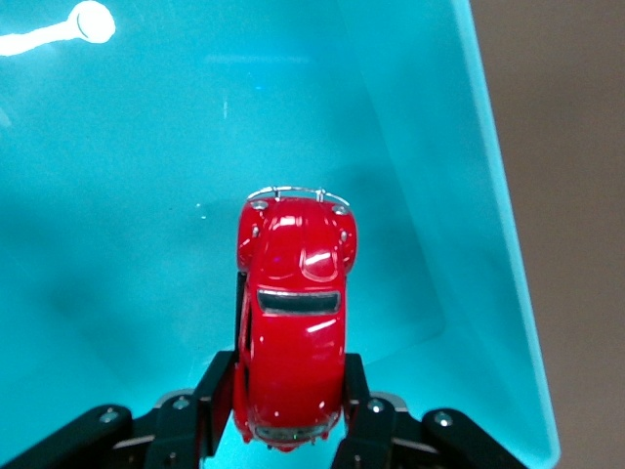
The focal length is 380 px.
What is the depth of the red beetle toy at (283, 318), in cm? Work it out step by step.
True span ≈ 3.8 cm
Opposite edges: (238, 315), (345, 322)
Span in pixels = √((345 - 238)² + (322 - 315)²) = 107 px
Depth = focal length · true span / span in pixels = 380 · 3.8 / 107 = 13.5 cm
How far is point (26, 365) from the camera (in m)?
0.195
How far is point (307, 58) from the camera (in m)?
0.154
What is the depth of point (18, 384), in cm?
19.5
